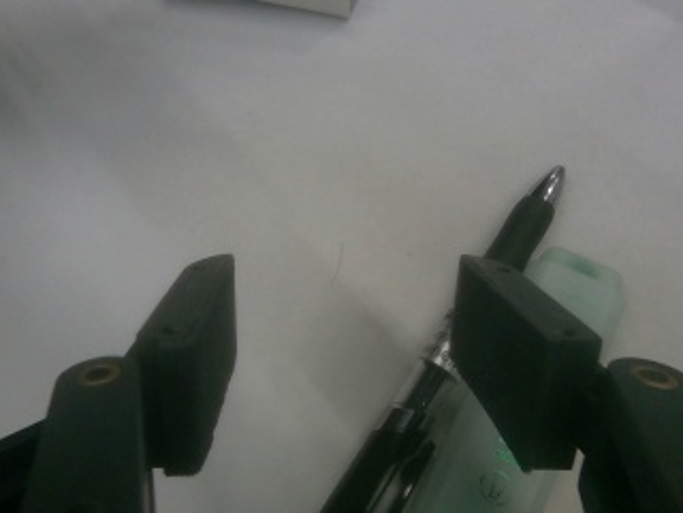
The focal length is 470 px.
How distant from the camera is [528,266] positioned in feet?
0.449

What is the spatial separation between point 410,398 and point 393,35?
0.139 metres

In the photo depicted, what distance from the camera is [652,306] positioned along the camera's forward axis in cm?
13.6

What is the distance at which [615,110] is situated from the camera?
165 millimetres

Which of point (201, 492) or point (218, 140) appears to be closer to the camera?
point (201, 492)

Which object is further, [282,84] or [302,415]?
[282,84]

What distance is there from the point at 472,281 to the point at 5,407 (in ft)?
0.451

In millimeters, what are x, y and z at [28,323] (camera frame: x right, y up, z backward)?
(-101, -22, -141)

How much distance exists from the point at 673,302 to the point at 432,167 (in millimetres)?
78

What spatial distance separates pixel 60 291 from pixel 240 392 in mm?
71

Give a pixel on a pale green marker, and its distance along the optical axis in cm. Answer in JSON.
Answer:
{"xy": [575, 281], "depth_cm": 12.4}

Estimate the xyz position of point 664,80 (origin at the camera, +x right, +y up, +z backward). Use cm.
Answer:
(11.1, 6.1, -16.9)

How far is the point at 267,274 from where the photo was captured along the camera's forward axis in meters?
0.145

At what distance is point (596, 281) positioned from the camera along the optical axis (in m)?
0.124

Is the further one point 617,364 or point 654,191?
point 654,191

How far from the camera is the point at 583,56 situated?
0.577 feet

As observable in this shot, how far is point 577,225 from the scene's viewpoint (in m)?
0.148

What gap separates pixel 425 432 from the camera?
0.383 feet
